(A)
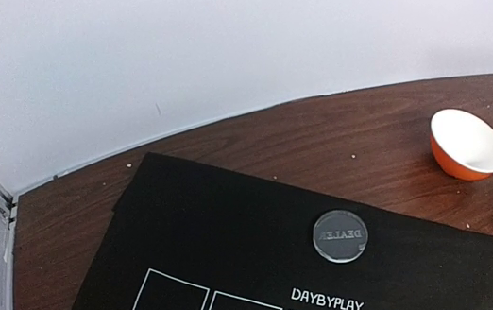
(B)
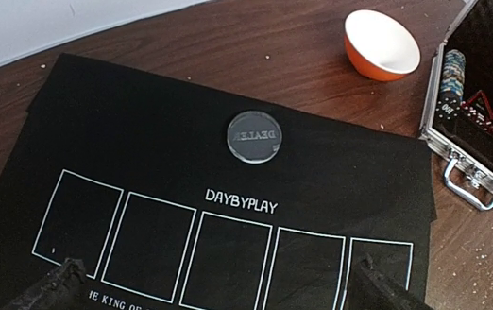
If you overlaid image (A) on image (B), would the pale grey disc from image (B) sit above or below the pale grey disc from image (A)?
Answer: above
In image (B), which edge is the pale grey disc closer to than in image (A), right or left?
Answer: left
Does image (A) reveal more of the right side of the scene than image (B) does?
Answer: no
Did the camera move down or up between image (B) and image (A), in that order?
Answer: up
